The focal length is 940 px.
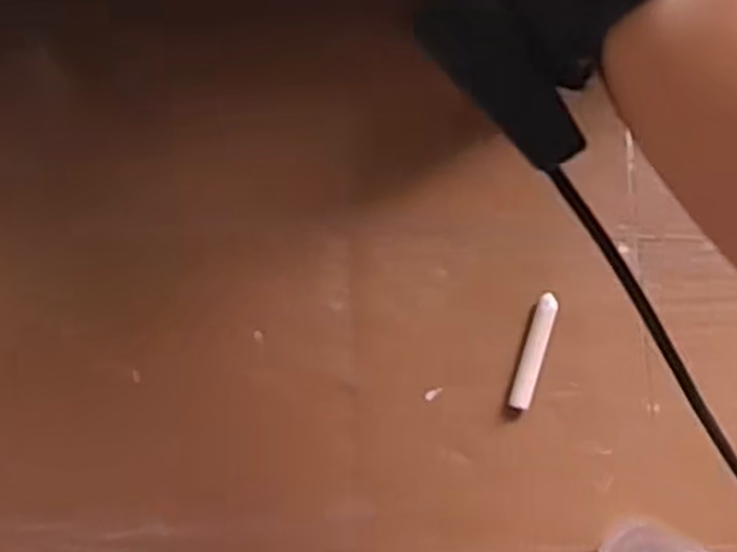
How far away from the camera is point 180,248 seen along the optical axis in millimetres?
619

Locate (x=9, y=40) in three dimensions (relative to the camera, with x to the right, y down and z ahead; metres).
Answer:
(-0.239, -0.158, 0.646)

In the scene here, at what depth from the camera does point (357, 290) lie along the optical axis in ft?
1.988

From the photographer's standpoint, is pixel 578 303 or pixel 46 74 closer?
pixel 578 303

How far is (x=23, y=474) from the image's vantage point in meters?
0.610

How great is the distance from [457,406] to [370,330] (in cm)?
7.3

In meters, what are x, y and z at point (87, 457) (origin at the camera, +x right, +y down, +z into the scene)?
(-0.174, 0.113, 0.605)

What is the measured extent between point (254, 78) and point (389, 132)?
94 millimetres

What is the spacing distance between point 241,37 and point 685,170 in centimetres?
40.2

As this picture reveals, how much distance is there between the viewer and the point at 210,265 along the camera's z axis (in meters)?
0.616

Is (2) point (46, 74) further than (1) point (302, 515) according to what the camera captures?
Yes

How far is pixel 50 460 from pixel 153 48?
0.885 ft

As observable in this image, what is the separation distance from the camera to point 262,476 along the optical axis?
0.584 meters

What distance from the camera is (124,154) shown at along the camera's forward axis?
24.68 inches

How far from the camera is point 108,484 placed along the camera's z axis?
0.599 meters

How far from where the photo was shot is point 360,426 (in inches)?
23.12

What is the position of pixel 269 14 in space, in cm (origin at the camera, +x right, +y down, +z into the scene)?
(-6.2, -16.8, 60.5)

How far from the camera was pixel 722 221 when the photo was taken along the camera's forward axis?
267 millimetres

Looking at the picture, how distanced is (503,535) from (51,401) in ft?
0.969

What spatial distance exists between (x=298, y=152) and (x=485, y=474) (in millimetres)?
237

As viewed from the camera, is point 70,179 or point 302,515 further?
point 70,179
